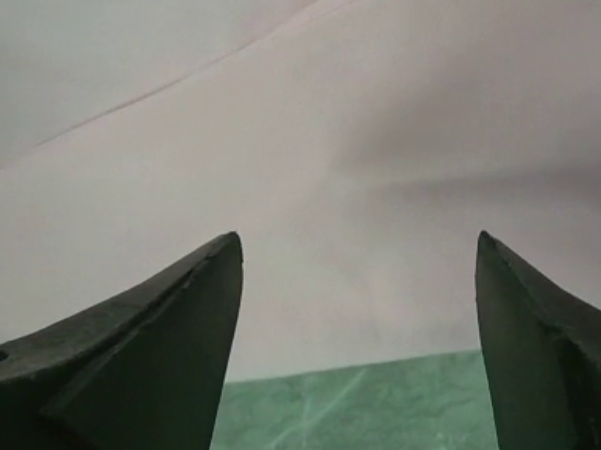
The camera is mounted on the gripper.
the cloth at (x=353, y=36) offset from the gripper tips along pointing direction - 0.07 m
